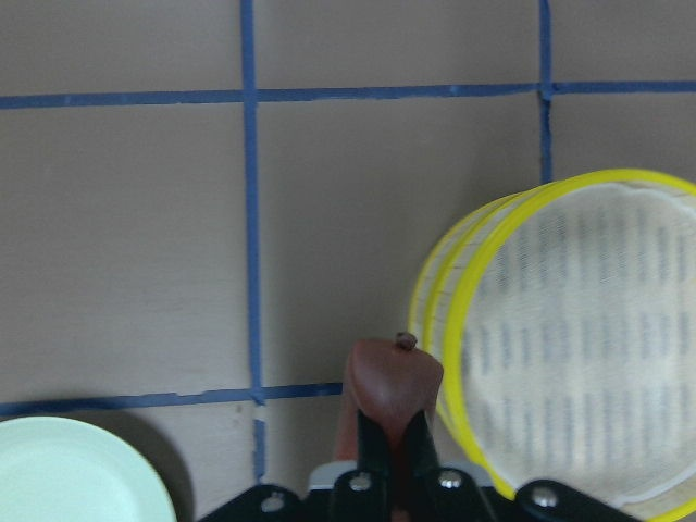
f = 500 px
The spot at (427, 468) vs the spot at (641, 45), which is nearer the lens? The spot at (427, 468).
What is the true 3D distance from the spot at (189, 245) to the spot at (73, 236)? 3.6in.
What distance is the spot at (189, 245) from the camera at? 16.0in.
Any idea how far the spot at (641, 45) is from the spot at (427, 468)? 17.8in.
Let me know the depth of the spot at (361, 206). 16.3in.
